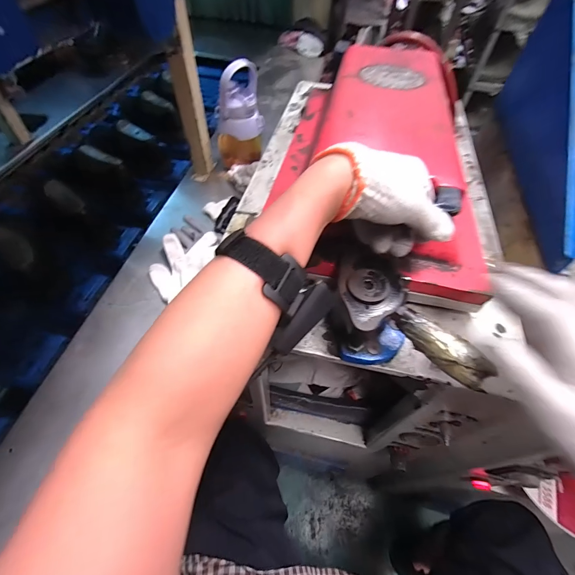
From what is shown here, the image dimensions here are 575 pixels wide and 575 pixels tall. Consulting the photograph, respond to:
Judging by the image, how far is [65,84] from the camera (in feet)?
3.372

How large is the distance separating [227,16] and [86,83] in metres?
0.909

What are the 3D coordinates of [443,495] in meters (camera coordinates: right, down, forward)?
(0.440, 0.588, 0.874)

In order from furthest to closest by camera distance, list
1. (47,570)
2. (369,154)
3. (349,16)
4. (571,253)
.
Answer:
(349,16)
(571,253)
(369,154)
(47,570)

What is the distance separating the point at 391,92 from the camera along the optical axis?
0.441 m

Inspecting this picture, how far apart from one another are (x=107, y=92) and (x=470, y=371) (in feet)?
4.491

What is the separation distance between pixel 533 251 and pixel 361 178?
39.4 centimetres

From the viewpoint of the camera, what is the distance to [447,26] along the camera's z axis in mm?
1484

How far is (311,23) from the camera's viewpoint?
1.352 meters

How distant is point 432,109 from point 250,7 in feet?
5.314

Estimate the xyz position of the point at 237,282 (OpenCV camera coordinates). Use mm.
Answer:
(-33, -3, 203)

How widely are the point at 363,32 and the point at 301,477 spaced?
1807mm

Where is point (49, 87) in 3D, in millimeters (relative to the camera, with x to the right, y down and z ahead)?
(-759, -639, 986)

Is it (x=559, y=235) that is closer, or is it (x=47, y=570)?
(x=47, y=570)

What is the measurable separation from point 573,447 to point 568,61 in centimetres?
58.1

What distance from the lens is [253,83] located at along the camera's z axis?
694 mm

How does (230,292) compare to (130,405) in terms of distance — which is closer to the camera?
(130,405)

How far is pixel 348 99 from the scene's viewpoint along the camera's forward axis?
0.412 m

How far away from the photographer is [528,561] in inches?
20.65

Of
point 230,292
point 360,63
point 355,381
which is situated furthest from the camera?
point 355,381

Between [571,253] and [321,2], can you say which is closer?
[571,253]

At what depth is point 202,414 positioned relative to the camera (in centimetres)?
19.5

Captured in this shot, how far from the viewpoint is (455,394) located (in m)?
0.405
